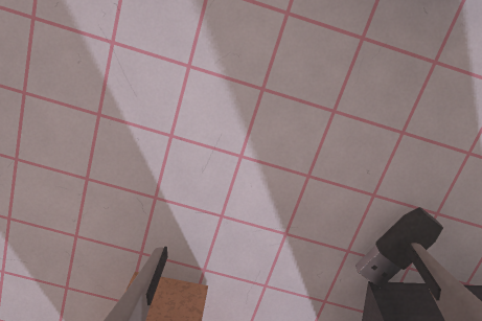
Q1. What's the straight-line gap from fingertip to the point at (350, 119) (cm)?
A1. ~5.1 centimetres

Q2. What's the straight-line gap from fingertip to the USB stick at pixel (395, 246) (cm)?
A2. ~4.0 centimetres

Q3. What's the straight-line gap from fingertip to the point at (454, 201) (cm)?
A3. ~6.5 centimetres

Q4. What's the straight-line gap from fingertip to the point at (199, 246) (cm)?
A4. ~3.6 centimetres

